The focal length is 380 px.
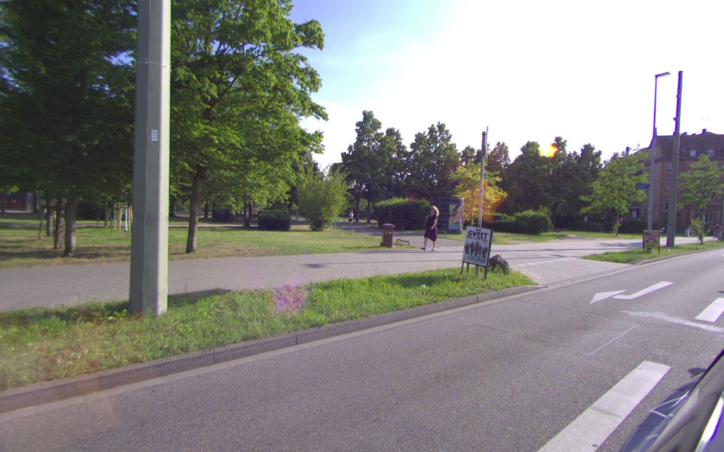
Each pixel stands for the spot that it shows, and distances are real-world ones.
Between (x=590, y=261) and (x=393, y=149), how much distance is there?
122ft

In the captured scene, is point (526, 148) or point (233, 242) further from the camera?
point (526, 148)

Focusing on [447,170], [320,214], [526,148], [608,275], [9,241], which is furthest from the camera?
[526,148]

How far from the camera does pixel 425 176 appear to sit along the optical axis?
2015 inches

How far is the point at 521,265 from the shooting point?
11928mm

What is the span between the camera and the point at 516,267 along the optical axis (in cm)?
1073

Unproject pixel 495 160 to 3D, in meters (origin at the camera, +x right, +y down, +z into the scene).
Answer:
(18.82, -8.92, 54.09)

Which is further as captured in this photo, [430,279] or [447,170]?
[447,170]

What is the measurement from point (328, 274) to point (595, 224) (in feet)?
179

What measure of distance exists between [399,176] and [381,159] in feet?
40.1

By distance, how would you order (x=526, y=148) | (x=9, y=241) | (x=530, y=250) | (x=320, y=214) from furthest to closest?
(x=526, y=148), (x=320, y=214), (x=530, y=250), (x=9, y=241)

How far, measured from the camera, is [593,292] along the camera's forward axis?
8417 mm

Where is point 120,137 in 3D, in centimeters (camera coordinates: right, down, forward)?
(-1166, -413, 1818)

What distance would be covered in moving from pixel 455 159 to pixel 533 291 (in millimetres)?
42580

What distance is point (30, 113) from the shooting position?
8.01 m

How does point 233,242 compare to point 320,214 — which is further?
point 320,214

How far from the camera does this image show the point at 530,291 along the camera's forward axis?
8453mm

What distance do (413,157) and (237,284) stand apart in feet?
167

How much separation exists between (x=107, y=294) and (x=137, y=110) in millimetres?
2786

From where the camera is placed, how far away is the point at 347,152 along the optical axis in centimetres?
4795

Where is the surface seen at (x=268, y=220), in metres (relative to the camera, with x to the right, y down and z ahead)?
(-6.58, -0.40, 26.60)

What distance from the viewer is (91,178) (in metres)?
9.34

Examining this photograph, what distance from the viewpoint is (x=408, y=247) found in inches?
610
